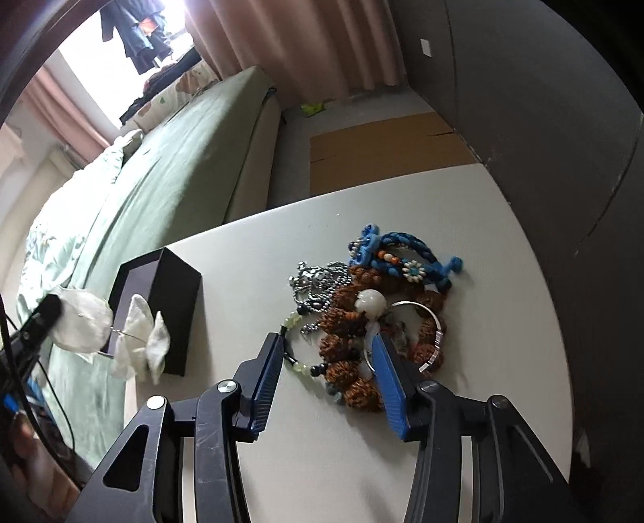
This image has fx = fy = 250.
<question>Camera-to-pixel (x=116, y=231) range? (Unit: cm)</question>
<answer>45.2</answer>
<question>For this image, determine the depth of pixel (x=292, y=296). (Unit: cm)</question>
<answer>20.1</answer>
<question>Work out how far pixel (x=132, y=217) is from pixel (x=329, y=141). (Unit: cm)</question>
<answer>93.3</answer>
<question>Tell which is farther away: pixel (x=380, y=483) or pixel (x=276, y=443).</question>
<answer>pixel (x=276, y=443)</answer>
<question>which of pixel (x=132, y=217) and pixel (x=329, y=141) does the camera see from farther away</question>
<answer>pixel (x=329, y=141)</answer>
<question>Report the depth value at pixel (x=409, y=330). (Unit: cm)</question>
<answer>14.7</answer>
